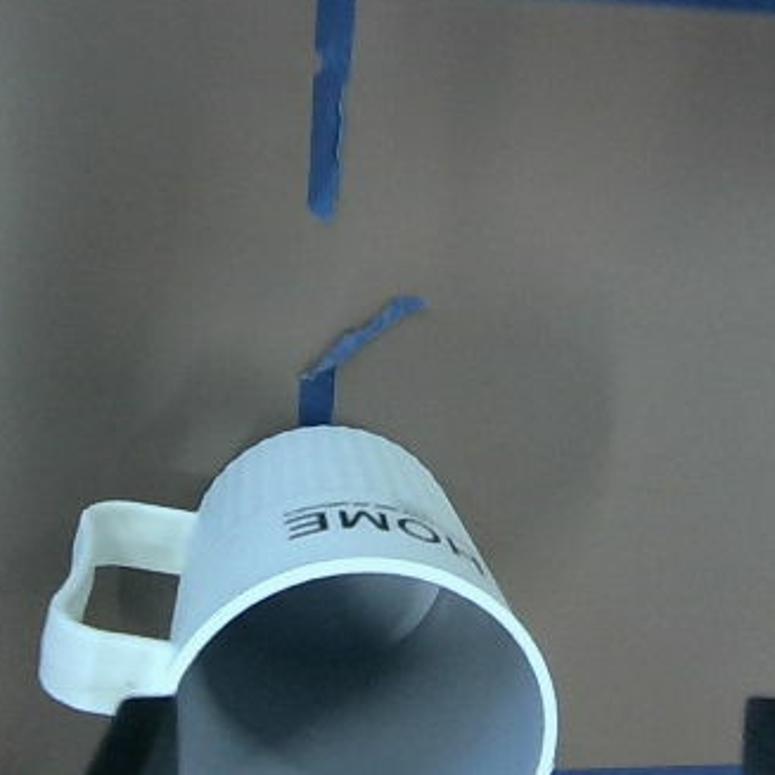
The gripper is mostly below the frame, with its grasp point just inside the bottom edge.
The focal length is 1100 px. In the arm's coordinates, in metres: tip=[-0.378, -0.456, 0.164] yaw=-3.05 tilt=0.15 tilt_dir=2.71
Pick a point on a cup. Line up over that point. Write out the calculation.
Cup: pixel (344, 759)
Going straight down, the gripper lands at: (388, 568)
Gap right in the picture ≈ -0.006 m
Gap up in the picture ≈ -0.069 m
Picture right, in the arm's axes = (cos(yaw), sin(yaw)) = (cos(-3.05), sin(-3.05)) = (-0.996, -0.091)
Picture up, in the arm's axes = (-sin(yaw), cos(yaw)) = (0.091, -0.996)
Move = gap right × picture right + gap up × picture up = -0.006 × (-0.996, -0.091) + (-0.069) × (0.091, -0.996) = (0.000, 0.069) m
Target = tip + move = (-0.378, -0.456) + (0.000, 0.069) = (-0.378, -0.387) m
Distance to move = √(0.000² + 0.069²) = 0.069 m
Lined up before moving (within 0.02 m)? 0.069 ≥ 0.02, so no
